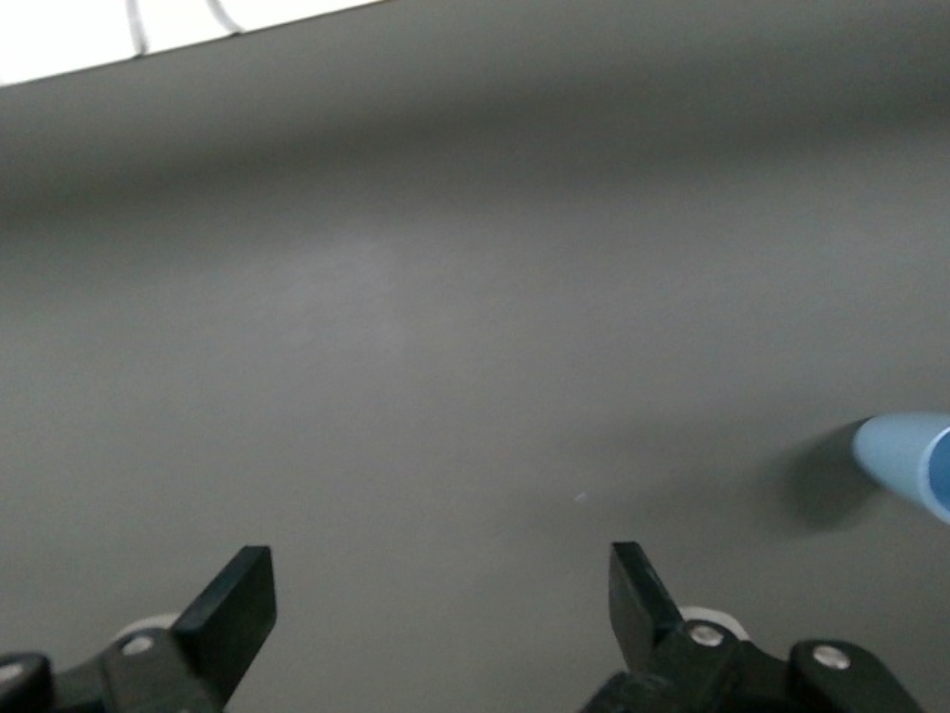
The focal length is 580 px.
### How far is the fingertip position from the cup at column 909, row 465?
roughly 44.5 cm

